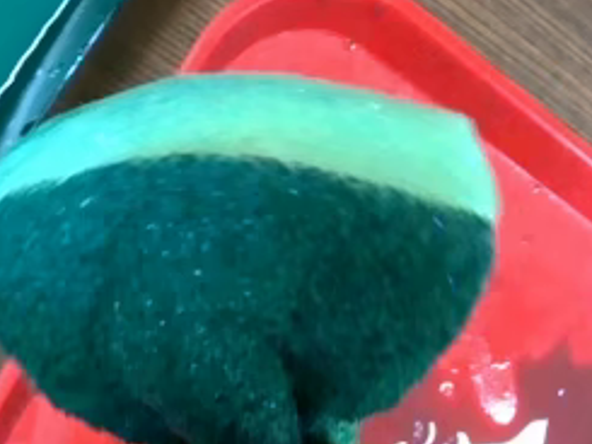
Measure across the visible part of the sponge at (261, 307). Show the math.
Actual size ≈ 4.6 cm
Opposite edges: (6, 154), (401, 392)
Apparent size = √((401 − 6)² + (392 − 154)²) = 461 px
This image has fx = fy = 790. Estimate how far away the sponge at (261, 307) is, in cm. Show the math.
Depth = focal length × actual size ÷ apparent size = 790 × 4.6 ÷ 461 = 7.9 cm
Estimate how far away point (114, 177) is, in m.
0.071
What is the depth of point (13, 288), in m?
0.075
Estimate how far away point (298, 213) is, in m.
0.072
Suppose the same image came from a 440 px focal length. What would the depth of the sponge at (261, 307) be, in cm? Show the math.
Depth = focal length × actual size ÷ apparent size = 440 × 4.6 ÷ 461 = 4.4 cm
